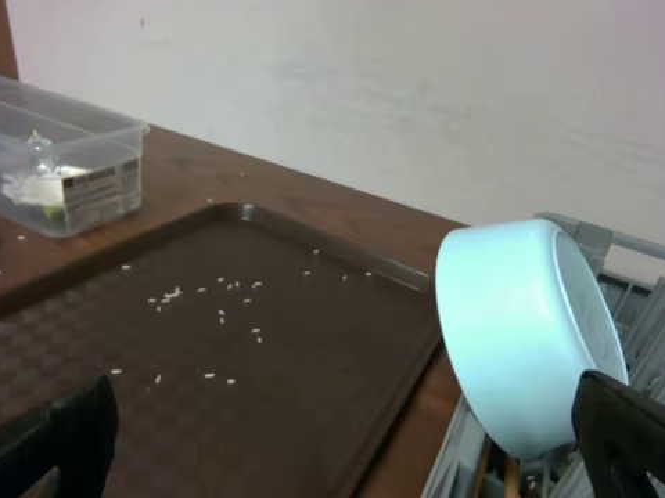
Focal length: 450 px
**Question:** What's the distance from my viewpoint to the spot at column 449, row 46?
[A] 54.3 cm [B] 210.0 cm [C] 133.8 cm [D] 85.2 cm
**Answer:** A

**Question:** In this photo, does the spot at column 7, row 321 lie less than 20 cm from the point the shot was taken from?
[A] Yes [B] No
**Answer:** B

**Question:** Which has the lower depth value, the spot at column 622, row 47 or the spot at column 486, row 270?
[A] the spot at column 622, row 47 [B] the spot at column 486, row 270
**Answer:** B

